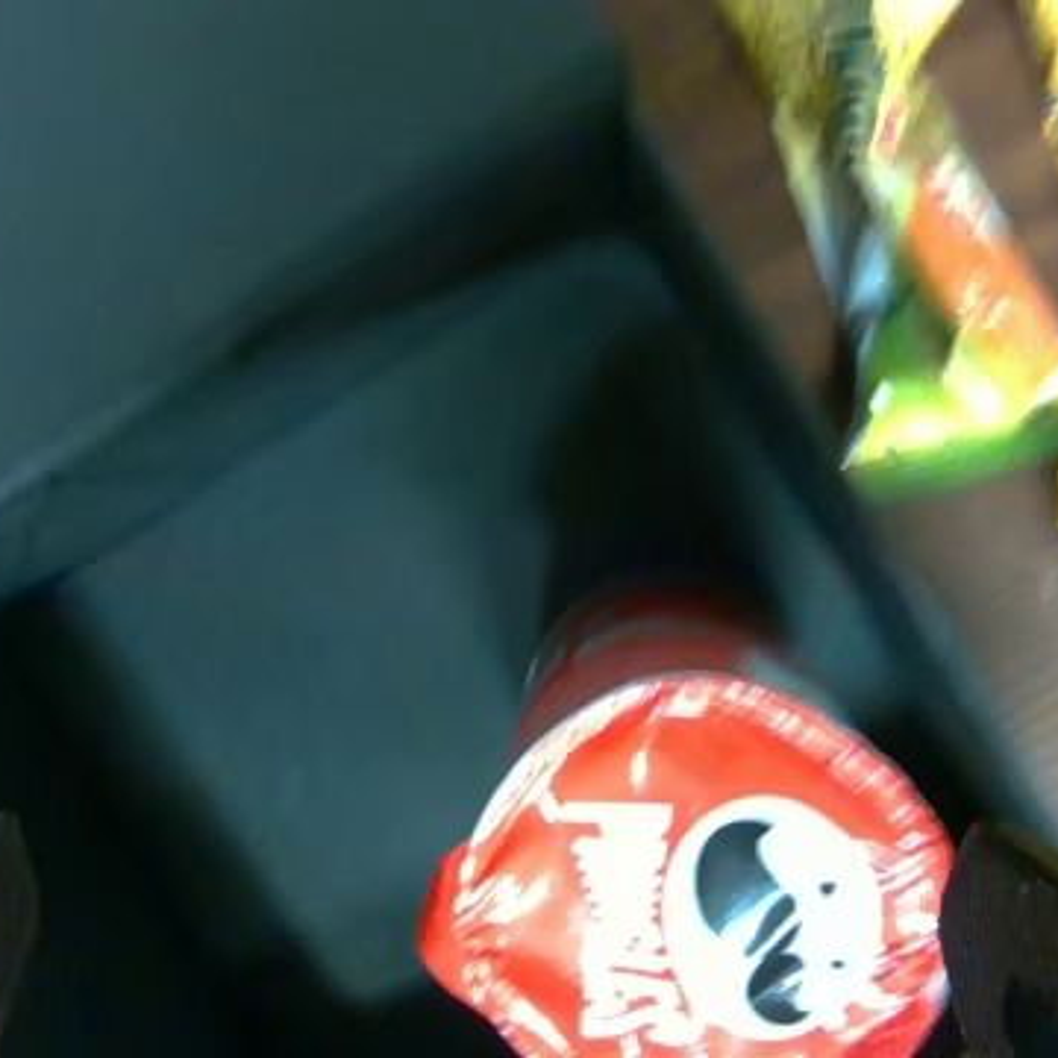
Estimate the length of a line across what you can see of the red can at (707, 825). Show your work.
True size ≈ 6.5 cm
Edge pixels: (477, 825), (938, 825)
Size in the image = 938 - 477 = 461 px
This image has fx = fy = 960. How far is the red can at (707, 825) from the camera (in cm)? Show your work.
Depth = focal length · true size / size in the image = 960 · 6.5 / 461 = 13.5 cm
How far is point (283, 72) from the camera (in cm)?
16.6
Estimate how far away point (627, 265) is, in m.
0.225
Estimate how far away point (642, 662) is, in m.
0.153
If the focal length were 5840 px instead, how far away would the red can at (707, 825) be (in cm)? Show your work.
Depth = focal length · true size / size in the image = 5840 · 6.5 / 461 = 82.3 cm
